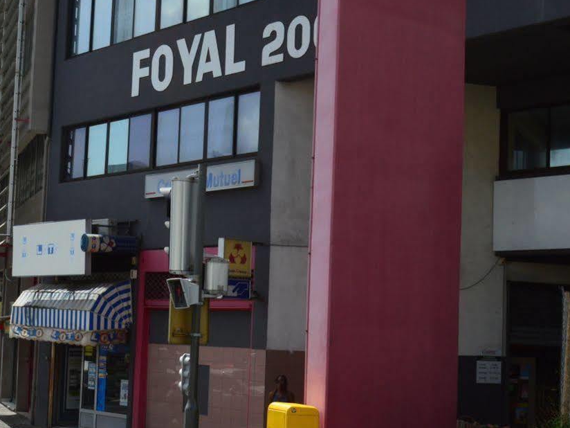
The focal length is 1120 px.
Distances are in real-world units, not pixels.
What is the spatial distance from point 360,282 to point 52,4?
16.4m

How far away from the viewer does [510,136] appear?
828 inches

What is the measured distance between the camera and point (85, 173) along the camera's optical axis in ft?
84.9

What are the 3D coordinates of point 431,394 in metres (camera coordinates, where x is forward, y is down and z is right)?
(14.10, 2.27, 1.83)

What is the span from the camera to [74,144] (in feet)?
86.6

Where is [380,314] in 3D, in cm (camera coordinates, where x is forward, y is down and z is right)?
(1385, 124, 118)

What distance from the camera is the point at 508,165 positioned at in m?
20.9

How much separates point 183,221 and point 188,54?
1139 centimetres

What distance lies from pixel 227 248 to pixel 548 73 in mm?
6455

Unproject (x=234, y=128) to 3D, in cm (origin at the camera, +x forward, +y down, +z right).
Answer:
(2157, -165, -99)

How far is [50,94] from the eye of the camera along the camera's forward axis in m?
27.2

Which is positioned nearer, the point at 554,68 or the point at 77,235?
the point at 554,68

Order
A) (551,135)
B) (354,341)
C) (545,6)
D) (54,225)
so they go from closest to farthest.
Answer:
1. (354,341)
2. (545,6)
3. (551,135)
4. (54,225)

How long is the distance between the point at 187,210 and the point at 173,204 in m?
0.26

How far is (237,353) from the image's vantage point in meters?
20.5

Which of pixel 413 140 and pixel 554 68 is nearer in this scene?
pixel 413 140

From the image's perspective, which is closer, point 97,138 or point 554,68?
point 554,68

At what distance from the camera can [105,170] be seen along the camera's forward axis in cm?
2522

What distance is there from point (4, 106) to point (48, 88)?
8.16m

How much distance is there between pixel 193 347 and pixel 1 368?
27.7m

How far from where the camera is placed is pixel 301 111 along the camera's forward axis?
67.9ft

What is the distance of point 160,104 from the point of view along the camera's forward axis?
2351cm

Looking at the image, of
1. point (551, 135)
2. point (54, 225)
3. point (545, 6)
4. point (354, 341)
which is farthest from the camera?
point (54, 225)
